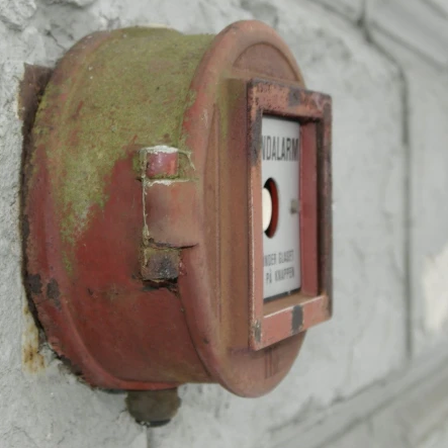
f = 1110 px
Input: Could you estimate how far the red fire alarm bell located at x=180, y=212 is from the camera (centimeters)?
Output: That's 43.6cm.
Input: I want to know how far the point at x=79, y=269 is from the camera. (Unit: centimeters)
Output: 45.9cm, roughly.
Input: How far does the camera sit from the point at x=104, y=291 (centimeters)?
Output: Estimated at 45.8cm.
Input: What depth does the camera see the point at x=157, y=307 at (centimeters)?
Output: The depth is 45.5cm.
Input: If I'm looking through this camera, how far away is the point at x=319, y=141 (centimeters)?
Output: The depth is 54.5cm.
Input: How far is the red fire alarm bell located at x=180, y=212 to the point at x=157, y=307 (centimeters)?
Output: ~4.5cm
